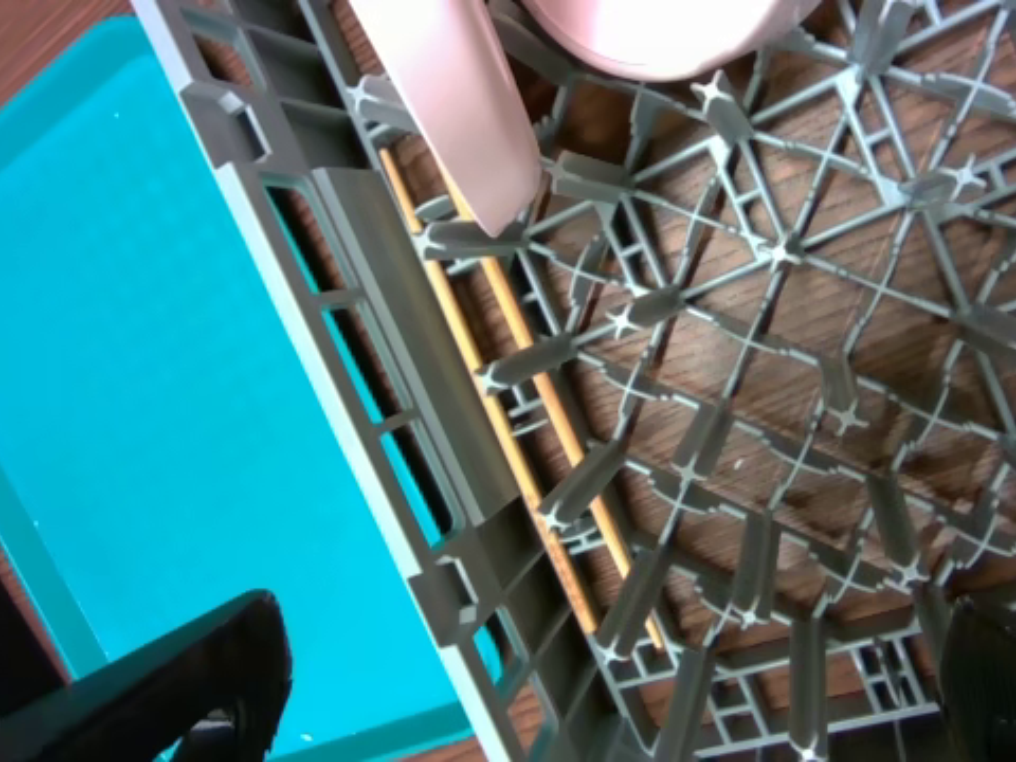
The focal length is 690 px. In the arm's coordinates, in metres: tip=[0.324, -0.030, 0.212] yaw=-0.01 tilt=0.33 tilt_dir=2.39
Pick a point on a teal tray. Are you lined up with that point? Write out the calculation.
Teal tray: at (140, 441)
Going straight down, the gripper lands at: (735, 363)
Offset right in the image ≈ -0.345 m
Offset up in the image ≈ -0.066 m
Image right, in the arm's axes = (cos(yaw), sin(yaw)) = (cos(-0.01), sin(-0.01)) = (1.000, -0.010)
Image up, in the arm's axes = (-sin(yaw), cos(yaw)) = (0.010, 1.000)
Move = offset right × image right + offset up × image up = -0.345 × (1.000, -0.010) + (-0.066) × (0.010, 1.000) = (-0.346, -0.063) m
Target = tip + move = (0.324, -0.030) + (-0.346, -0.063) = (-0.022, -0.093) m
Distance to move = √((-0.346)² + (-0.063)²) = 0.352 m
Lined up (within 0.02 m)? 0.352 ≥ 0.02, so no
